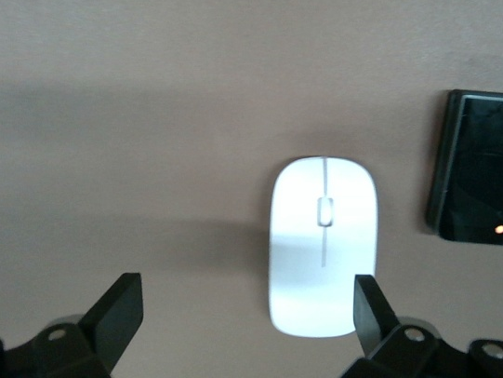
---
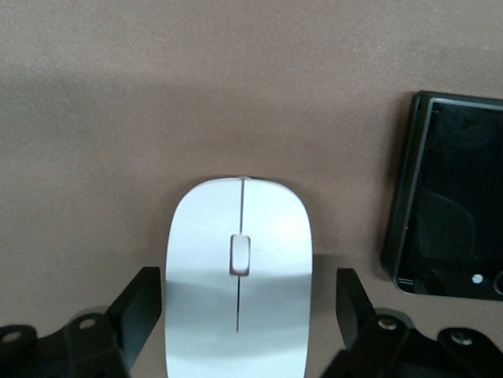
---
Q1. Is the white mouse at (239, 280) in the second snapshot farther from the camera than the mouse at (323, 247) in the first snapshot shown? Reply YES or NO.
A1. NO

